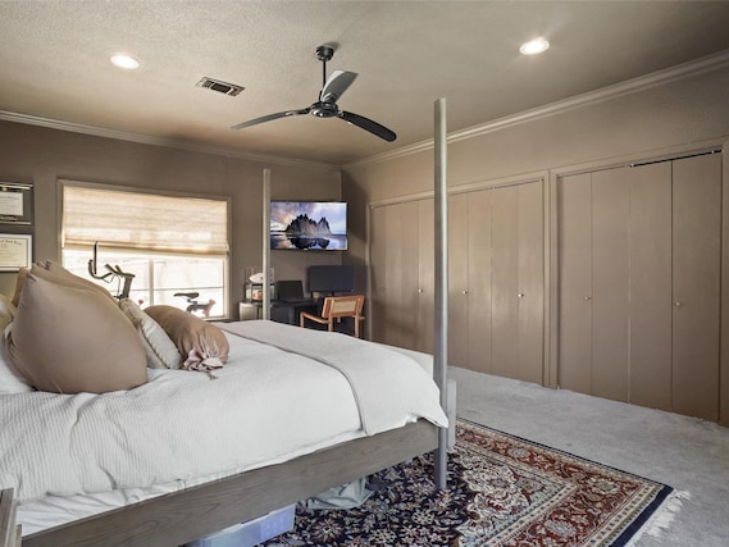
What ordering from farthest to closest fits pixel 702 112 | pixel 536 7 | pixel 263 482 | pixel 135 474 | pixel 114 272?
pixel 114 272
pixel 702 112
pixel 536 7
pixel 263 482
pixel 135 474

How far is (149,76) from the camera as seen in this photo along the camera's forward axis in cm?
328

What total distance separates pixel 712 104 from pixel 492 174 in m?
1.77

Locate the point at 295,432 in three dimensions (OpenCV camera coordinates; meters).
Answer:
(-0.25, 0.57, 1.61)

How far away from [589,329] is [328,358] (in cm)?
281

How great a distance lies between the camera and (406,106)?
4012mm

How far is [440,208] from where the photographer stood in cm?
214

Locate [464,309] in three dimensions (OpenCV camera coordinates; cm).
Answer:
(108, 39, 486)

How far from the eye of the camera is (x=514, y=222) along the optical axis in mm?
4378

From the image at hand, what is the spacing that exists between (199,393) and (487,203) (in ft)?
12.3

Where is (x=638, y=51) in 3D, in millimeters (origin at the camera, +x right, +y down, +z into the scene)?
(1835, -1485, 3047)

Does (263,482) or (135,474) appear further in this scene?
(263,482)

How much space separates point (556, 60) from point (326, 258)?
3.80 m

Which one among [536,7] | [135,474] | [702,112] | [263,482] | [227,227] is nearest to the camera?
[135,474]

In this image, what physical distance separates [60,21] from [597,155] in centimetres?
393

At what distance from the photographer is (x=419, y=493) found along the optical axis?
2155 millimetres

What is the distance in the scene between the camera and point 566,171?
3975 millimetres

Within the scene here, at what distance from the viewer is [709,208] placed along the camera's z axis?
3.24m

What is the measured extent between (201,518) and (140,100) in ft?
11.5

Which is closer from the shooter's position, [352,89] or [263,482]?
[263,482]

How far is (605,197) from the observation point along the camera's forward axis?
3.77 metres

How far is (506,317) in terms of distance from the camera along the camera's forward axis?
4.47 meters

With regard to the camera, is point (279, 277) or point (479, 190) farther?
point (279, 277)
